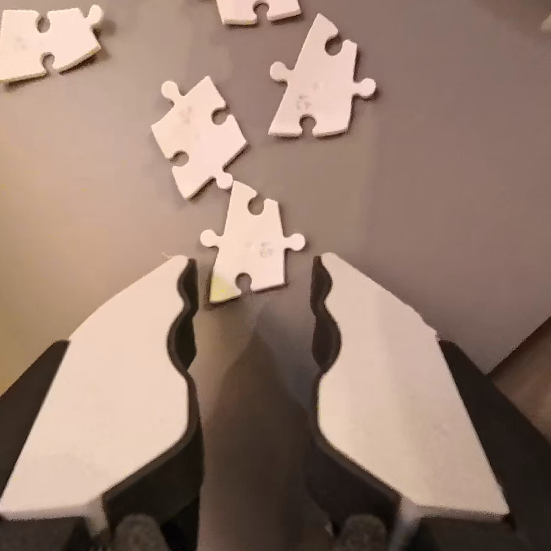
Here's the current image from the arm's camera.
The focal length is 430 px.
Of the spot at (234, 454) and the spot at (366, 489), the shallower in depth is the spot at (366, 489).
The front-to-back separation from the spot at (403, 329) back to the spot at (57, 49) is 2.1 inches.
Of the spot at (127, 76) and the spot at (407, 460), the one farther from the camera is the spot at (127, 76).
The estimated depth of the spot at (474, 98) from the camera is 5.8 inches.
